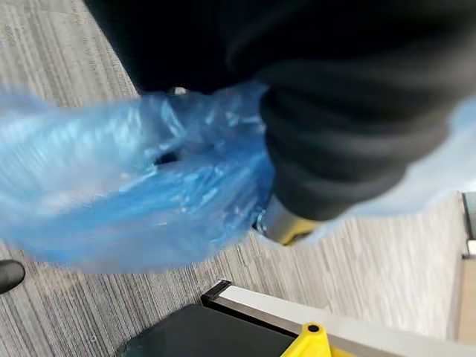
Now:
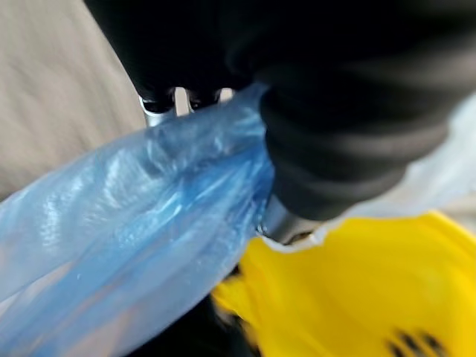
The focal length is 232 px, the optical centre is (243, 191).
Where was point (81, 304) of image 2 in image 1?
out of view
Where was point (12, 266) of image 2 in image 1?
out of view
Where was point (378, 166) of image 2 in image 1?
on the gripper
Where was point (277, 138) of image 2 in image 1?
on the gripper
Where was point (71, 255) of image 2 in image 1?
out of view
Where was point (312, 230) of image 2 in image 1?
on the gripper
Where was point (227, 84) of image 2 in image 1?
on the gripper
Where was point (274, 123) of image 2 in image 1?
on the gripper
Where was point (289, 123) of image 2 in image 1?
on the gripper
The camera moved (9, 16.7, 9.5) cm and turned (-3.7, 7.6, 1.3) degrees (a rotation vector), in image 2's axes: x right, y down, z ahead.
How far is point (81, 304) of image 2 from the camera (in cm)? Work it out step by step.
Match in image 1: out of view, so can't triangulate
Depth ≈ 14.0 cm
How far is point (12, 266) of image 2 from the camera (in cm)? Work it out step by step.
Match in image 1: out of view, so can't triangulate
Depth ≈ 13.3 cm
